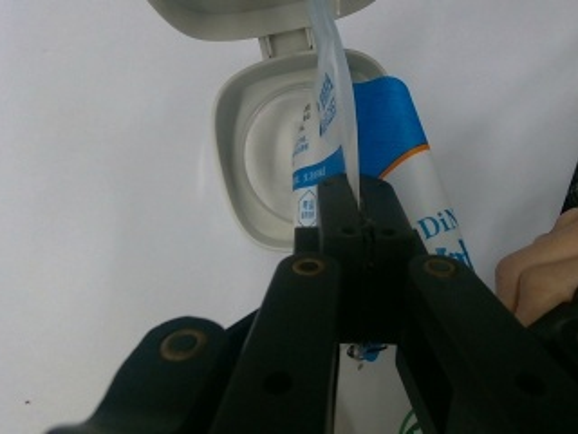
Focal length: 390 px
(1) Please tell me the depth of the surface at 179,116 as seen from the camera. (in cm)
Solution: 25.1 cm
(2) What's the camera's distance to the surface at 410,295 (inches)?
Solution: 2.9 in
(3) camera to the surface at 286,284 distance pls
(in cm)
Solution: 7.3 cm
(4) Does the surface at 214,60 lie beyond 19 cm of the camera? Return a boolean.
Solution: true
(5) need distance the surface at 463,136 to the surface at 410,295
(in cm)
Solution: 20.8 cm
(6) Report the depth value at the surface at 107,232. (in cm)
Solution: 25.8 cm
